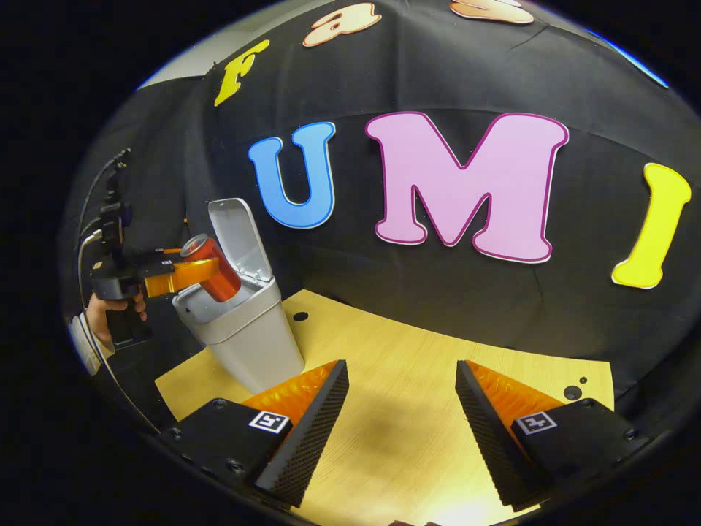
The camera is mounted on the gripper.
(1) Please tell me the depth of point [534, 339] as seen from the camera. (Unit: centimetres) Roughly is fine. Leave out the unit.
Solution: 40
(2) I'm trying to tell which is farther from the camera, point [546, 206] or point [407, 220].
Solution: point [407, 220]
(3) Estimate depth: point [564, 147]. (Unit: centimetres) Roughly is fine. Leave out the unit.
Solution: 19
